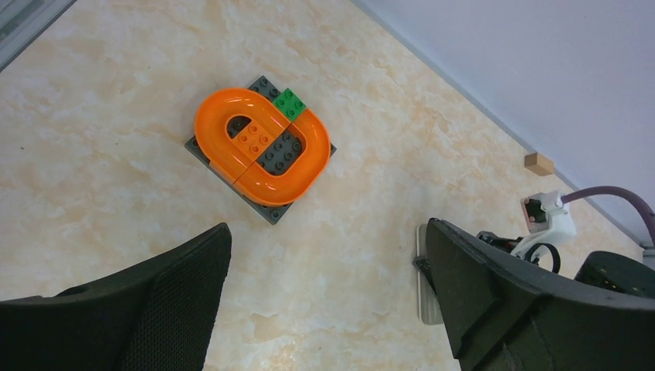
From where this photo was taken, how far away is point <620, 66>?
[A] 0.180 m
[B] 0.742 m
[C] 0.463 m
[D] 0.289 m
[C]
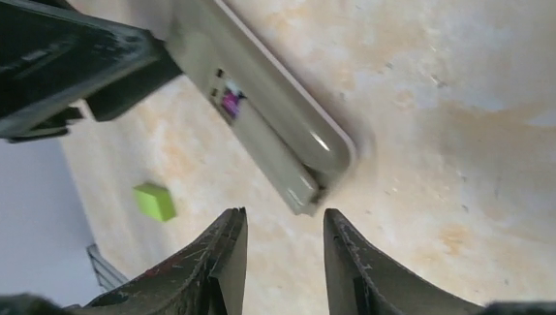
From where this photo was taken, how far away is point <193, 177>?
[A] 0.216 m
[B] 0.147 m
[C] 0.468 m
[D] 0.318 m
[D]
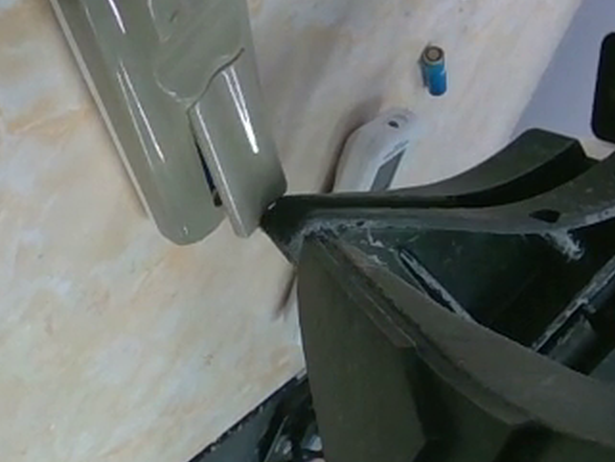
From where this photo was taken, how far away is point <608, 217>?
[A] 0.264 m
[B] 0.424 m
[A]
